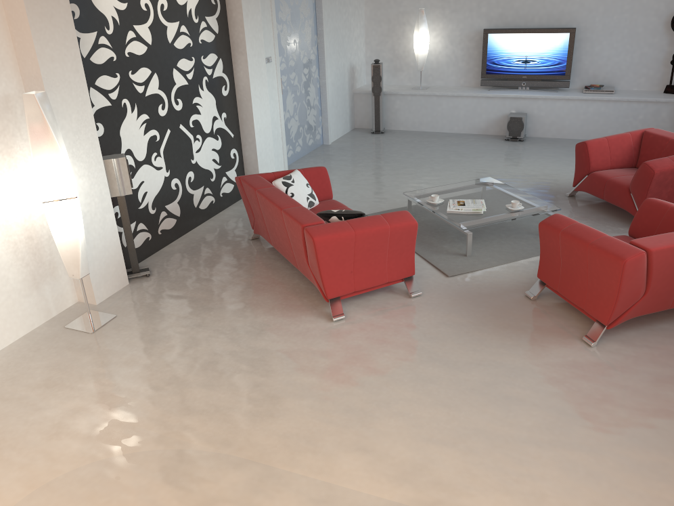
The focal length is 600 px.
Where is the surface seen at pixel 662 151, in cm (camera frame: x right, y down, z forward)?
(341, -106, 627)

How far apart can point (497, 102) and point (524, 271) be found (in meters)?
4.95

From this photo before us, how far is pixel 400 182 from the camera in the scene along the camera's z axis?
7608 millimetres

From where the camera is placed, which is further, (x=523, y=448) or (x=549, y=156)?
(x=549, y=156)

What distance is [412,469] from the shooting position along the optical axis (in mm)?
3190

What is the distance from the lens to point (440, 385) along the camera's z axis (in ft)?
12.5

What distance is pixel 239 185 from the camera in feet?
18.7

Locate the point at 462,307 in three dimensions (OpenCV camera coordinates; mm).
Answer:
(984, 430, 4699)

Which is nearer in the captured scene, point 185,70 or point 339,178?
point 185,70

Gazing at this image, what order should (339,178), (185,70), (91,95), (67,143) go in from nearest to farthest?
(67,143) → (91,95) → (185,70) → (339,178)

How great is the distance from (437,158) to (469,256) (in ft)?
10.9

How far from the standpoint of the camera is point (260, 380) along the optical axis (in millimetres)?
3959

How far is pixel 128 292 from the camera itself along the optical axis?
519 cm

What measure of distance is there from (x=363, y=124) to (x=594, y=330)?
693 centimetres

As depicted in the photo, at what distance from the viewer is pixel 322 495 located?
3055mm

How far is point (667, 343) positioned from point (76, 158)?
4.52 m

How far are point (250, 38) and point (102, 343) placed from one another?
3.84 metres

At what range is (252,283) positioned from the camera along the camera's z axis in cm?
524

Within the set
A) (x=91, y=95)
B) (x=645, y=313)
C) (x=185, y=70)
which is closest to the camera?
(x=645, y=313)

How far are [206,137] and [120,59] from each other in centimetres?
144

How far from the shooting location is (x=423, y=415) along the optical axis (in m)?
3.57

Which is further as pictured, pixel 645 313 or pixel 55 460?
pixel 645 313

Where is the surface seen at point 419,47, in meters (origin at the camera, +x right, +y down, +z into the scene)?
(1.34, -3.32, 9.70)
